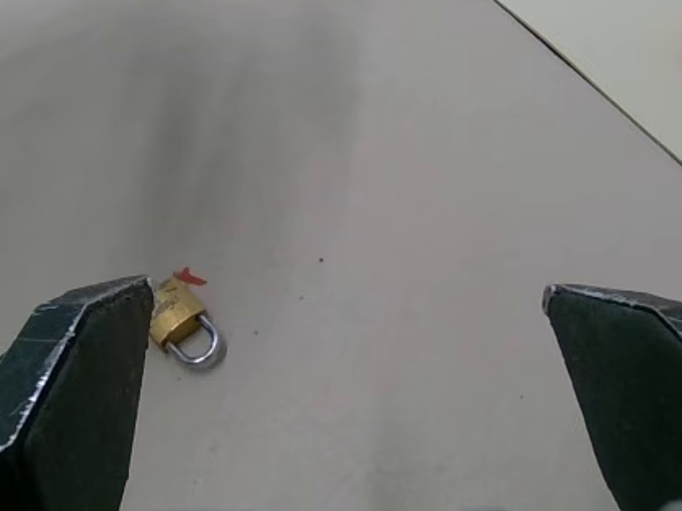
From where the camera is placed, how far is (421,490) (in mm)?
212

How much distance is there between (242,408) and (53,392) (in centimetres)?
17.3

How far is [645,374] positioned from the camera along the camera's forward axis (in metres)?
0.08

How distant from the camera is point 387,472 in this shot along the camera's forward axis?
0.22m

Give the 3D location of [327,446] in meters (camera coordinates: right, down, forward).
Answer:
(-0.005, 0.065, 0.222)

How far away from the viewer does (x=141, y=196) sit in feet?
0.95

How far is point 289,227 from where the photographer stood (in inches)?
10.89

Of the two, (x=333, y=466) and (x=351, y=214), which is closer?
(x=333, y=466)

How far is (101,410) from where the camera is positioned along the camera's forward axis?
0.245ft

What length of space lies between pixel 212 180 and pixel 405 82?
0.11 metres

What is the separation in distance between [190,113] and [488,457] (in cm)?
21.1

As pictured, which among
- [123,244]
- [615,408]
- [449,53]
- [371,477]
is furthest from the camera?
[449,53]

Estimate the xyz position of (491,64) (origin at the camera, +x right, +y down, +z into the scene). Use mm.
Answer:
(75, -96, 330)

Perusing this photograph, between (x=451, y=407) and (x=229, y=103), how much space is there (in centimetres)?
18.5

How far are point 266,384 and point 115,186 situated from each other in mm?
125

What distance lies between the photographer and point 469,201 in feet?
0.92

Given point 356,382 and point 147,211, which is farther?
point 147,211

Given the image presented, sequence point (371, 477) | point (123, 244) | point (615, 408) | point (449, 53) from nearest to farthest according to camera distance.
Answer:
point (615, 408) < point (371, 477) < point (123, 244) < point (449, 53)

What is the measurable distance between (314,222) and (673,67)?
19.0 centimetres

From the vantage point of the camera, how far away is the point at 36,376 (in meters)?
0.06

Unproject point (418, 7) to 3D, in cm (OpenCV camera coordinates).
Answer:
(4.2, -13.6, 36.0)

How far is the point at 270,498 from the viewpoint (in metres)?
0.21

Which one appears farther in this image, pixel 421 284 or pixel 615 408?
pixel 421 284
